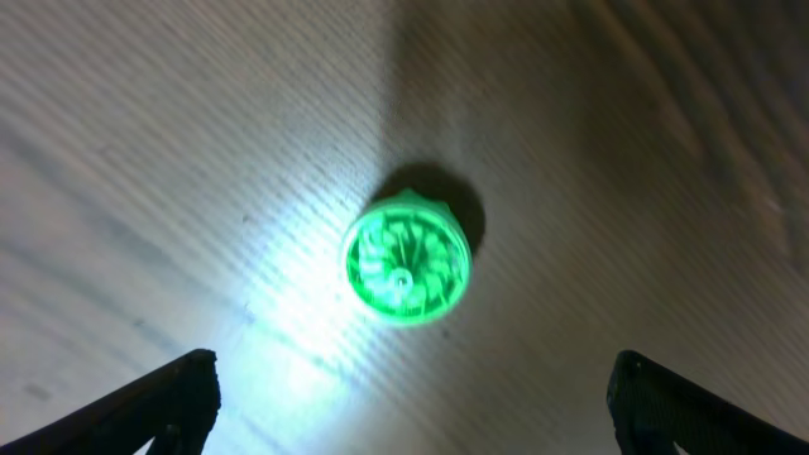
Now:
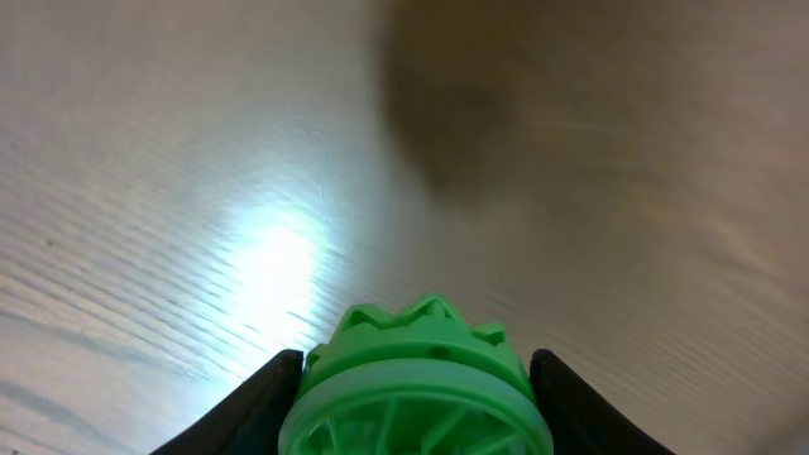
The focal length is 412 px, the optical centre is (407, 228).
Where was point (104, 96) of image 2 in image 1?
[351, 90]
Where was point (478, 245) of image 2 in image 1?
[666, 323]
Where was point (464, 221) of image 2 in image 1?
[662, 296]
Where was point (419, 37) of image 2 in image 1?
[690, 102]
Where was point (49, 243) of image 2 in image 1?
[247, 218]
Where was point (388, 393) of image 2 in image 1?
moved
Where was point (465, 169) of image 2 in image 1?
[684, 245]
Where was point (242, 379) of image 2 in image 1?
[380, 391]
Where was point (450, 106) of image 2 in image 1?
[695, 179]
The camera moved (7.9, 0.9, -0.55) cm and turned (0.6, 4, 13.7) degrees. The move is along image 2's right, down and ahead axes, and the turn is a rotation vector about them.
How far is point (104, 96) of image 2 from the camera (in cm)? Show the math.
Same point in image 1: (351, 90)
Lens distortion: small
Corrected for the turn = (351, 90) rotated by (-0.6, -4, -13.7) degrees = (291, 114)
Shift in x = 291 - 104 = 187 px
Pixels from centre = 291 - 407 = -116 px
Depth = (focal length * move right - pixels from centre * move ahead) / shift = (412 * 7.9 - (-116) * (-0.55)) / 187 = (3254.8 - 63.8) / 187 = 3191 / 187 = 17.1 cm
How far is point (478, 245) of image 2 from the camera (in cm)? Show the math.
Same point in image 1: (666, 323)
Lens distortion: small
Corrected for the turn = (666, 323) rotated by (-0.6, -4, -13.7) degrees = (643, 265)
Shift in x = 643 - 478 = 165 px
Pixels from centre = 643 - 407 = 236 px
Depth = (focal length * move right - pixels from centre * move ahead) / shift = (412 * 7.9 - 236 * (-0.55)) / 165 = (3254.8 - (-129.8)) / 165 = 3384.6 / 165 = 20.5 cm
